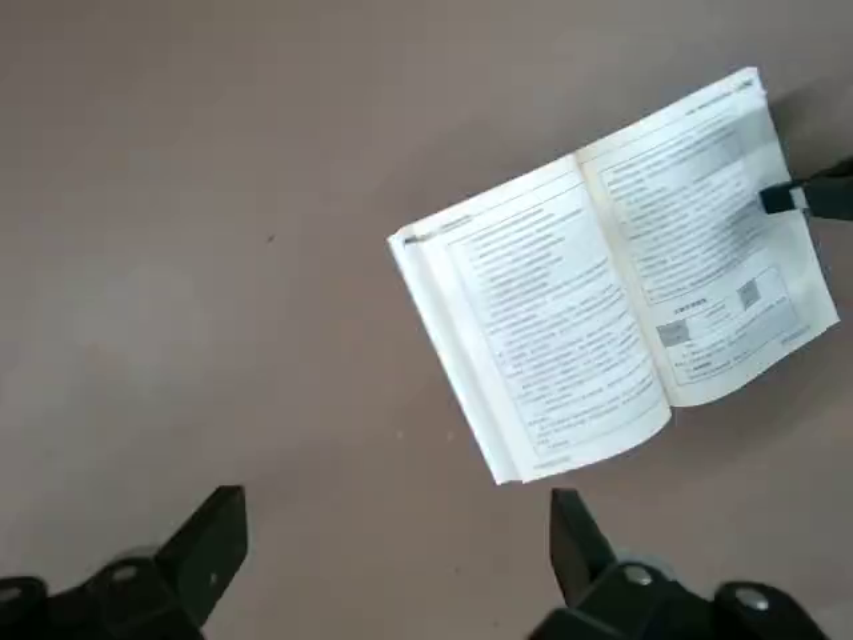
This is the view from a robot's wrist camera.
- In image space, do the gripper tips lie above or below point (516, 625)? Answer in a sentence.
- In the image, the gripper tips are above point (516, 625).
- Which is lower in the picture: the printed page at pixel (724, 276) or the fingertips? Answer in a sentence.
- In the picture, the fingertips appear lower than the printed page at pixel (724, 276).
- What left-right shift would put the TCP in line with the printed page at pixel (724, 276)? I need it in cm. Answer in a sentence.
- To line the gripper up with the printed page at pixel (724, 276), it needs to move 24.8 centimetres to the right.
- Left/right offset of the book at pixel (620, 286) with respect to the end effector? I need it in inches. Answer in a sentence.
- The left/right gap between the gripper fingers and the book at pixel (620, 286) measures 6.3 inches to the right.
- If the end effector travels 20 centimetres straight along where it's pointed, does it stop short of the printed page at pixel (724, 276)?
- yes
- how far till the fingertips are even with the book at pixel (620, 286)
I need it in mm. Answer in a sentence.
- The fingertips would come level with the book at pixel (620, 286) after a forward move of 274 millimetres.
